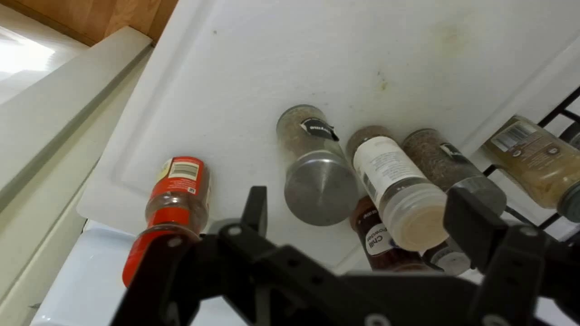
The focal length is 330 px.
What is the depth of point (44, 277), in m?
0.366
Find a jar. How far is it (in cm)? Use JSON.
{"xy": [408, 198], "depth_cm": 20.7}
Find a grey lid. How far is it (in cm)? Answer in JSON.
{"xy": [321, 191], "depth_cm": 19.5}
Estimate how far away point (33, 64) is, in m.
0.839
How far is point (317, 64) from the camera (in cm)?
25.0
